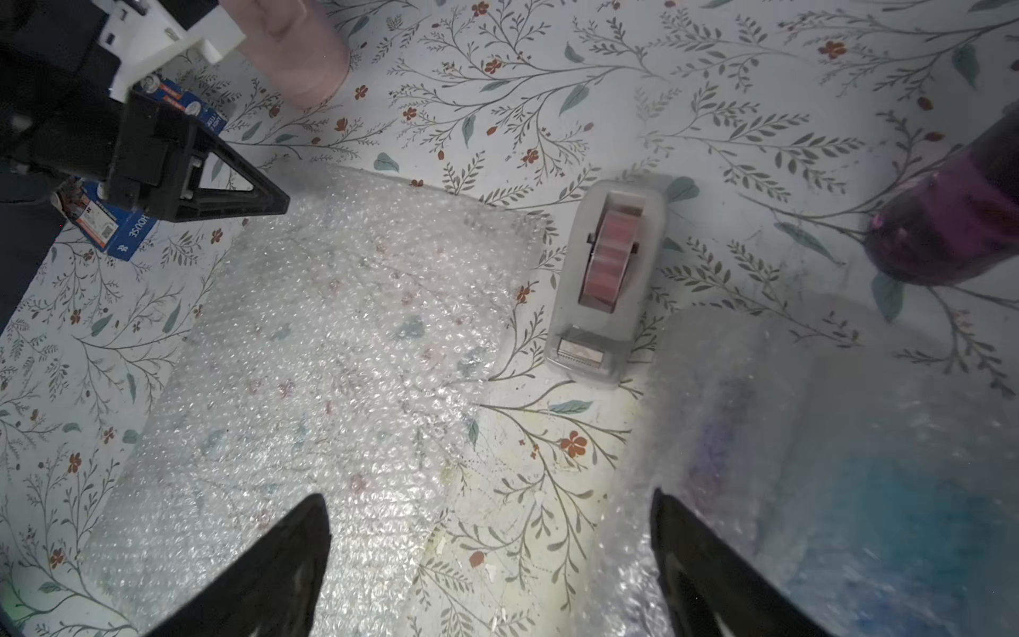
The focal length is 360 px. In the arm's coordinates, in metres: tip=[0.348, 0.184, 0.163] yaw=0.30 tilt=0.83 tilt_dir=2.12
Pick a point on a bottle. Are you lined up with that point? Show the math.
Bottle: pixel (292, 45)
Going straight down, the gripper lands at: (556, 476)
Error right in the image: about -0.225 m
Error up in the image: about 0.349 m
Image right, in the arm's axes = (cos(yaw), sin(yaw)) = (cos(0.30), sin(0.30)) = (0.955, 0.296)
Image up, in the arm's axes = (-sin(yaw), cos(yaw)) = (-0.296, 0.955)
Move = error right * image right + error up * image up = -0.225 * (0.955, 0.296) + 0.349 * (-0.296, 0.955) = (-0.318, 0.267) m
New position = tip + move = (0.348, 0.184) + (-0.318, 0.267) = (0.030, 0.451) m
Distance to move = sqrt((-0.318)^2 + 0.267^2) = 0.415 m
Lined up (within 0.02 m)? 0.415 >= 0.02, so no
